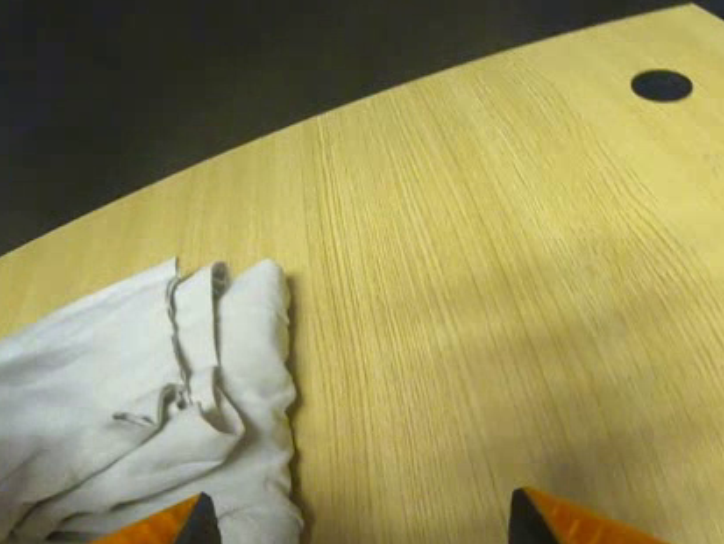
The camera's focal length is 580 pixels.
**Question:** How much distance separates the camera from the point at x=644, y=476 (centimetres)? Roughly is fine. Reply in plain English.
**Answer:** The range from the camera to the point at x=644, y=476 is 23 cm.

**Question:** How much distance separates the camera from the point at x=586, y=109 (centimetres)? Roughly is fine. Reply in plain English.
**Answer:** The range from the camera to the point at x=586, y=109 is 42 cm.

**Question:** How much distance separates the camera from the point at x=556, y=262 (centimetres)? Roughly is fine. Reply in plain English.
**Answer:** The range from the camera to the point at x=556, y=262 is 34 cm.

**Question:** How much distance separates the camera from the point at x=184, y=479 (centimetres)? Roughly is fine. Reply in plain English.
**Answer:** The range from the camera to the point at x=184, y=479 is 28 cm.

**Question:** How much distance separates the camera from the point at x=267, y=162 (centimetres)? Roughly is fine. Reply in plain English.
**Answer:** The range from the camera to the point at x=267, y=162 is 56 cm.

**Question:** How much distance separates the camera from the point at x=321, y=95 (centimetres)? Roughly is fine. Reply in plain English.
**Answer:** The range from the camera to the point at x=321, y=95 is 55 cm.

